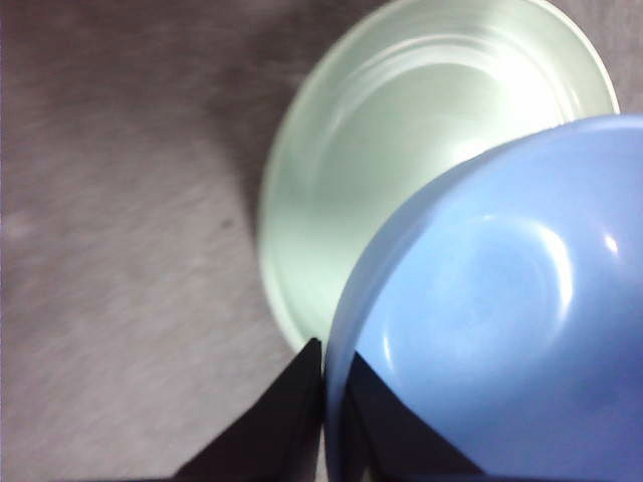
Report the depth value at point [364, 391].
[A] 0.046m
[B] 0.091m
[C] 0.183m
[B]

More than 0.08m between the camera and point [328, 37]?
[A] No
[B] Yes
[B]

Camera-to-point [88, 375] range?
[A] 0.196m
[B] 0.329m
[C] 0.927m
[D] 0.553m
[A]

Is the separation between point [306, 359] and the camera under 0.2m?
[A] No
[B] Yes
[B]

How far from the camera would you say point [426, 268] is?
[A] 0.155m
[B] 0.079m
[A]

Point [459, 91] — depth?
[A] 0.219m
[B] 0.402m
[A]

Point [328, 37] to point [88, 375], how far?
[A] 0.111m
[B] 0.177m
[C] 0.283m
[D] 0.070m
[B]

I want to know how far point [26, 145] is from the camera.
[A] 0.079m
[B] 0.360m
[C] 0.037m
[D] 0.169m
[D]

